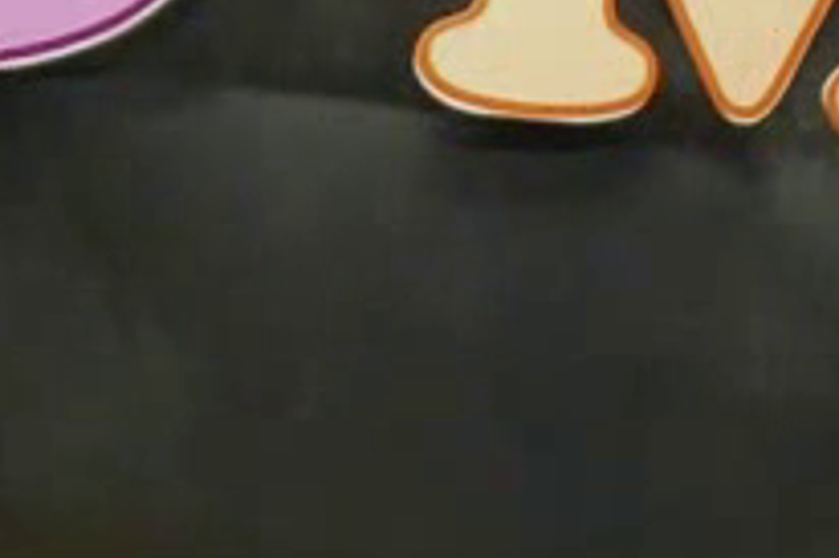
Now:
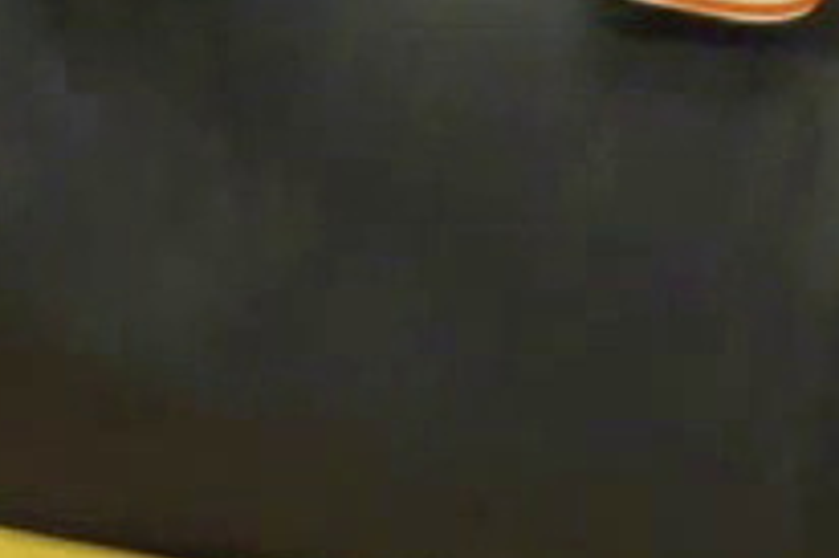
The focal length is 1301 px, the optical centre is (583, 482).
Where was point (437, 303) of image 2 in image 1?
[313, 420]
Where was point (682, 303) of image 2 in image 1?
[548, 400]
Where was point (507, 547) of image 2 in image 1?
out of view
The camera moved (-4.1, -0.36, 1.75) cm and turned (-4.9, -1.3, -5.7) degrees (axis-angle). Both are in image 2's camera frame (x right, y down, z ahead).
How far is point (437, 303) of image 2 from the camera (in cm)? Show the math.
In image 1: (313, 420)
Lens distortion: too large to triangulate
Depth ≈ 58.0 cm
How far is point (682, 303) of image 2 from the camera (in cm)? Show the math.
In image 1: (548, 400)
Lens distortion: too large to triangulate
Depth ≈ 58.8 cm
